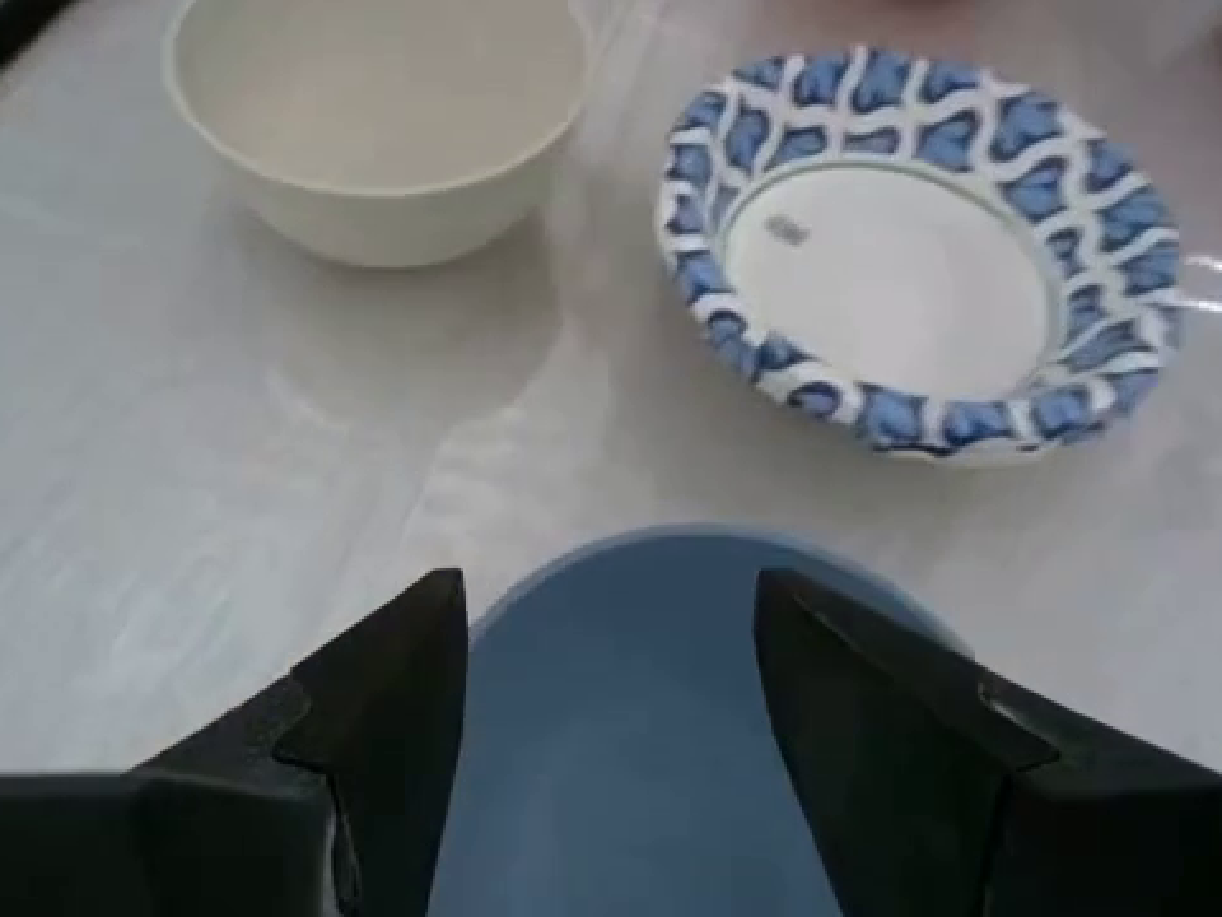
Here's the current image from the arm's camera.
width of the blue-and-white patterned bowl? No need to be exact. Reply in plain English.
About 7 in.
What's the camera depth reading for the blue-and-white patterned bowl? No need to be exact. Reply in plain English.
The blue-and-white patterned bowl sits about 13 in away.
